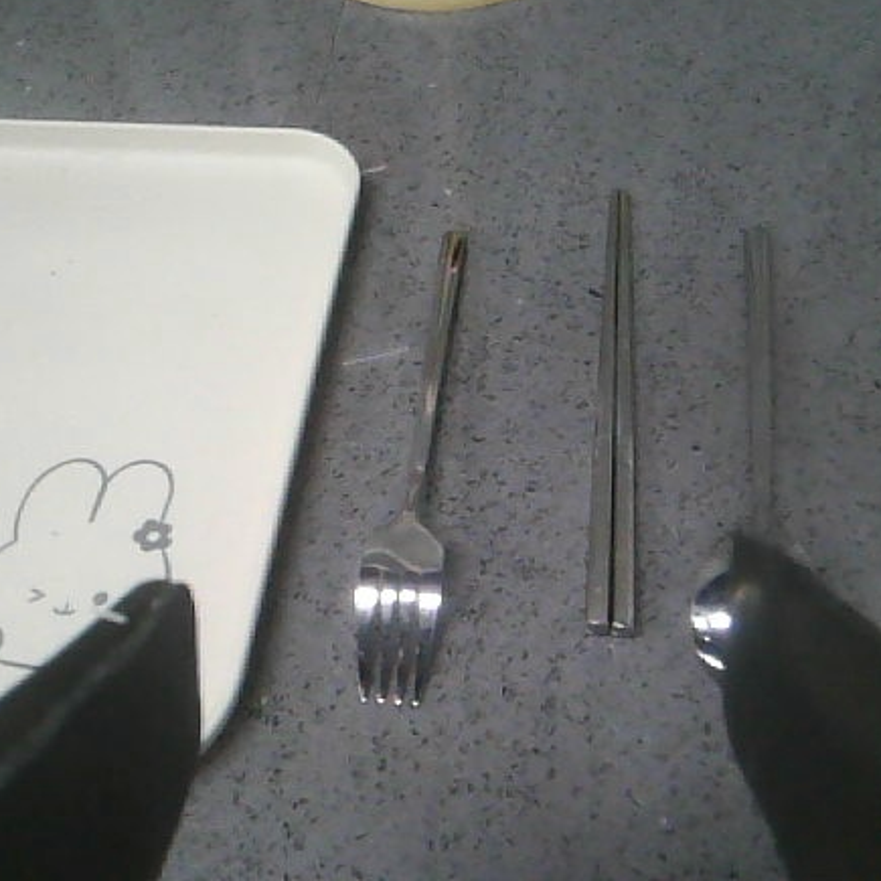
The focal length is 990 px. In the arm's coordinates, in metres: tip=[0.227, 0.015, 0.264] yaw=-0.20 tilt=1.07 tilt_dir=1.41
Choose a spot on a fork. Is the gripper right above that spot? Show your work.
Fork: pixel (402, 568)
Spot straight below the gripper: below the image
Error right in the image ≈ -0.030 m
Error up in the image ≈ 0.097 m
Image right, in the arm's axes = (cos(yaw), sin(yaw)) = (cos(-0.20), sin(-0.20)) = (0.980, -0.199)
Image up, in the arm's axes = (-sin(yaw), cos(yaw)) = (0.199, 0.980)
Move = error right × image right + error up × image up = -0.030 × (0.980, -0.199) + 0.097 × (0.199, 0.980) = (-0.010, 0.101) m
New position = tip + move = (0.227, 0.015) + (-0.010, 0.101) = (0.217, 0.116) m
Length of the move = √((-0.010)² + 0.101²) = 0.101 m
Lined up (within 0.02 m)? 0.101 ≥ 0.02, so no
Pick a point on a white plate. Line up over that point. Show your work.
White plate: pixel (77, 312)
Spot straight below the gripper: below the image
Error right in the image ≈ -0.152 m
Error up in the image ≈ 0.207 m
Image right, in the arm's axes = (cos(yaw), sin(yaw)) = (cos(-0.20), sin(-0.20)) = (0.980, -0.199)
Image up, in the arm's axes = (-sin(yaw), cos(yaw)) = (0.199, 0.980)
Move = error right × image right + error up × image up = -0.152 × (0.980, -0.199) + 0.207 × (0.199, 0.980) = (-0.108, 0.233) m
New position = tip + move = (0.227, 0.015) + (-0.108, 0.233) = (0.119, 0.248) m
Length of the move = √((-0.108)² + 0.233²) = 0.257 m
Lined up already (within 0.02 m)? 0.257 ≥ 0.02, so no
